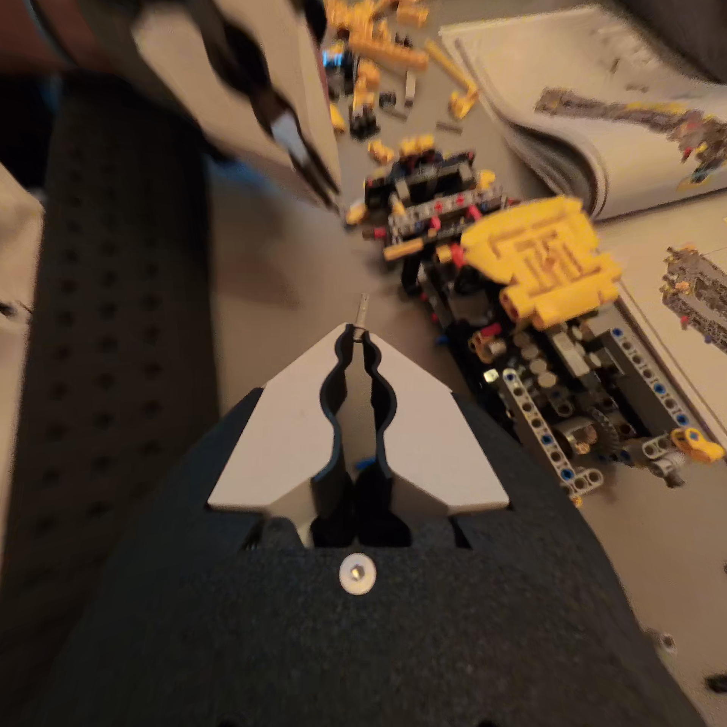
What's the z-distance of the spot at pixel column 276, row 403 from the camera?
About 9.0 cm.
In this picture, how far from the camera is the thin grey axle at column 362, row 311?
About 20.1 cm.
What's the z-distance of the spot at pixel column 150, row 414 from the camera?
About 15.9 cm.
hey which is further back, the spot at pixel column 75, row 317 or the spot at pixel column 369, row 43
The spot at pixel column 369, row 43.
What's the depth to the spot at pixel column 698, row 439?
About 14.0 cm.
